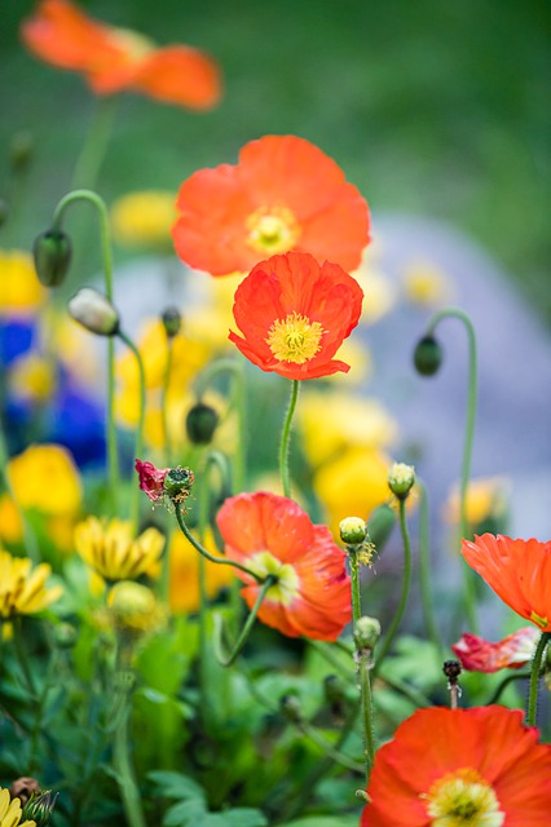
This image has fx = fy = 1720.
From the look of it, the curved stem at pixel column 466, row 450 is 66 cm from the camera.
Between the green seed pod at pixel column 52, row 257 and the poppy flower center at pixel column 282, row 576, the more distant from the lens is the green seed pod.
The orange poppy flower at pixel column 270, row 208 is at a depth of 60 cm.
The image puts point column 349, row 221 at a depth of 58 cm.
The distance from the camera to point column 287, row 167 is 59 cm.
The orange poppy flower at pixel column 270, row 208 and the curved stem at pixel column 466, row 450 sit about 13 cm from each other.
